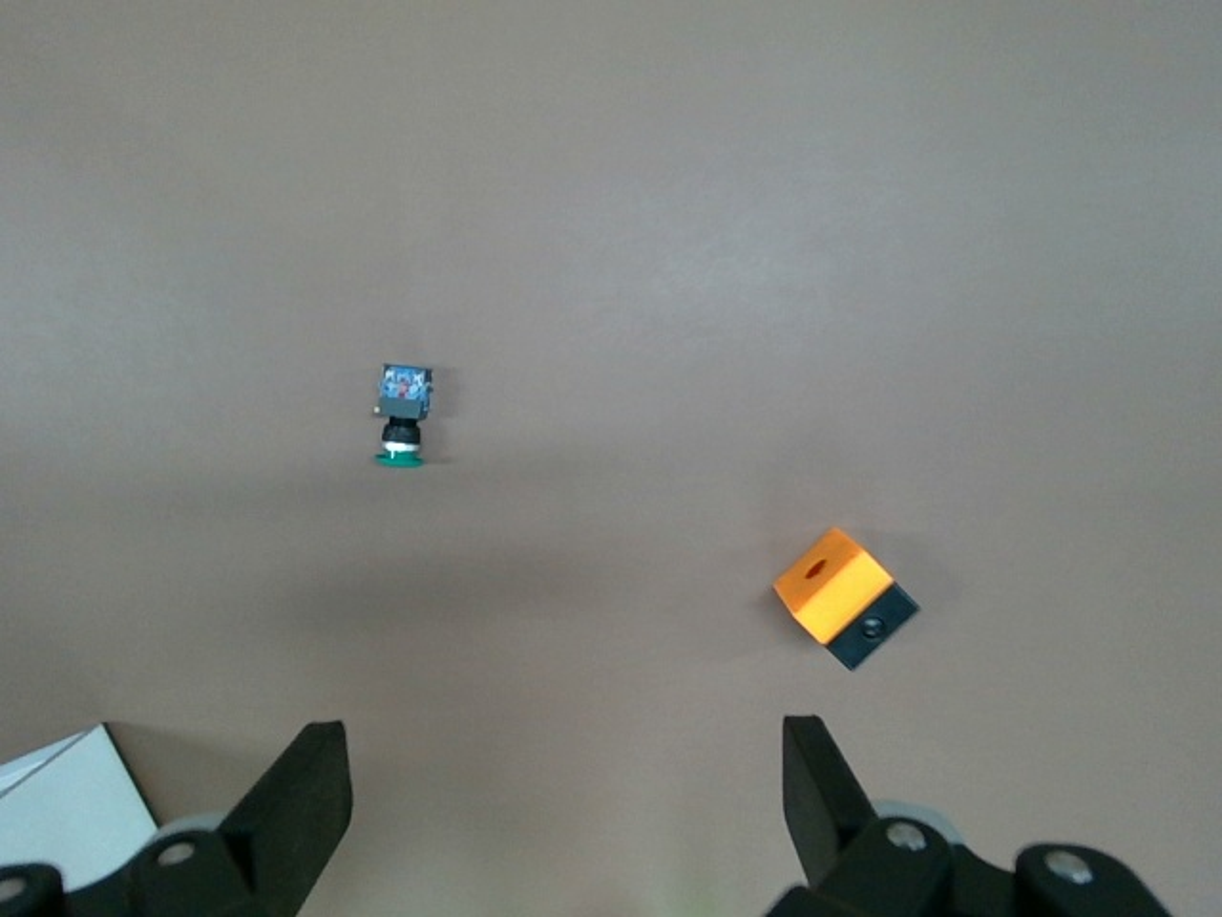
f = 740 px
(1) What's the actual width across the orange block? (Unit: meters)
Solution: About 0.072 m.
